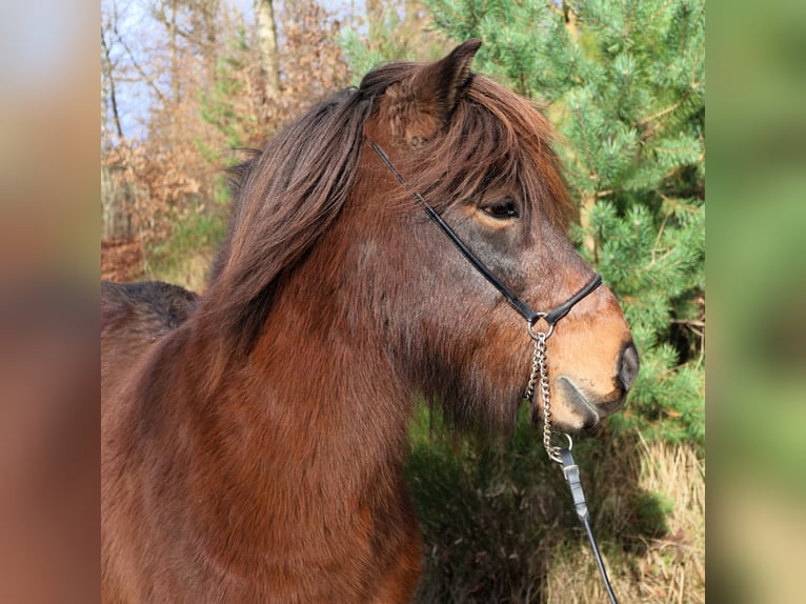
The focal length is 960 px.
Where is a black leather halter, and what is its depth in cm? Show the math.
Location: (485, 269)
Edges: (369, 143), (563, 316)
Size in the image = sqrt((563 - 369)^2 + (316 - 143)^2) = 260 px
Real size: about 37.1 cm
Distance from the camera = focal length * real size / size in the image = 960 * 37.1 / 260 = 137.0 cm
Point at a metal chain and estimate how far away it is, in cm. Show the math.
Location: (543, 390)
Edges: (535, 331), (551, 460)
Size in the image = sqrt((551 - 535)^2 + (460 - 331)^2) = 130 px
Real size: about 18.5 cm
Distance from the camera = focal length * real size / size in the image = 960 * 18.5 / 130 = 136.6 cm
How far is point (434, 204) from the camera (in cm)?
140.1
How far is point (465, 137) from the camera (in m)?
1.412
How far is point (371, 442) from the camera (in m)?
1.440
